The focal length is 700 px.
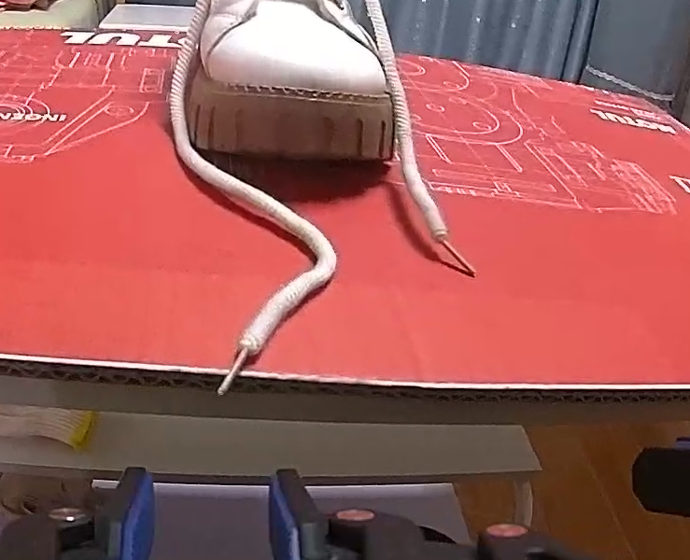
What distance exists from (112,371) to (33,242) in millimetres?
74

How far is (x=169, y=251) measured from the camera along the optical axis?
9.47 inches

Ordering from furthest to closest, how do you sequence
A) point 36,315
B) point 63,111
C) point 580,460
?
point 580,460 > point 63,111 > point 36,315

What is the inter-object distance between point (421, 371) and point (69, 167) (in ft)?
0.581

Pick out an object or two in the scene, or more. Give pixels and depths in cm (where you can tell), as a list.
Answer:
- longer lace [294, 290]
- shelf [191, 449]: 60.2 cm
- shorter lace [425, 197]
- white high-top shoe [285, 66]: 28.0 cm

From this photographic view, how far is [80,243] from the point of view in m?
0.236

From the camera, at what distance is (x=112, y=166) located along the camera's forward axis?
0.291 meters

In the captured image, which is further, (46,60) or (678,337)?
(46,60)

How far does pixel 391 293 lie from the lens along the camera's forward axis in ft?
0.805

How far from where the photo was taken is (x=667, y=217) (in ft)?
1.213

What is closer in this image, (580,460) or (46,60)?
(46,60)

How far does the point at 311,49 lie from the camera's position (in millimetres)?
291

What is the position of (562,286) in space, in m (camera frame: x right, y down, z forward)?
(0.090, 0.002, 0.277)

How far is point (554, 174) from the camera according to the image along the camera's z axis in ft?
1.264

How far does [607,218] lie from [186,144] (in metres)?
0.216

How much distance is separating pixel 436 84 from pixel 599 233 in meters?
0.215

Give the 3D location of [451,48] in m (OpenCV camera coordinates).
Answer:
(0.444, -0.911, 2.640)

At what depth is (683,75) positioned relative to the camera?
2384mm
